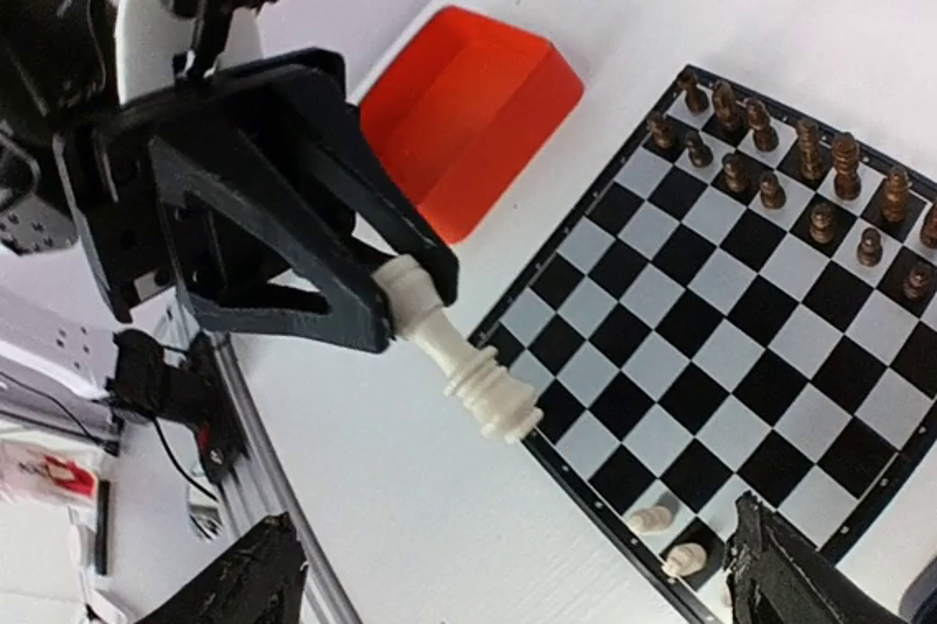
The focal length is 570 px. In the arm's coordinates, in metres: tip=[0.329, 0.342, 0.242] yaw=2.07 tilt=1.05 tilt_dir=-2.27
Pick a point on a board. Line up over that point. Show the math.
Board: pixel (715, 356)
Spot straight below the gripper: (743, 521)
Error right in the picture ≈ -0.002 m
Error up in the picture ≈ 0.096 m
Picture right, in the arm's axes = (cos(yaw), sin(yaw)) = (cos(2.07), sin(2.07)) = (-0.479, 0.878)
Picture up, in the arm's axes = (-sin(yaw), cos(yaw)) = (-0.878, -0.479)
Move = error right × picture right + error up × picture up = -0.002 × (-0.479, 0.878) + 0.096 × (-0.878, -0.479) = (-0.083, -0.048) m
Target = tip + move = (0.329, 0.342) + (-0.083, -0.048) = (0.246, 0.294) m
Length of the move = √((-0.083)² + (-0.048)²) = 0.096 m
Lined up to begin with (within 0.02 m)? 0.096 ≥ 0.02, so no
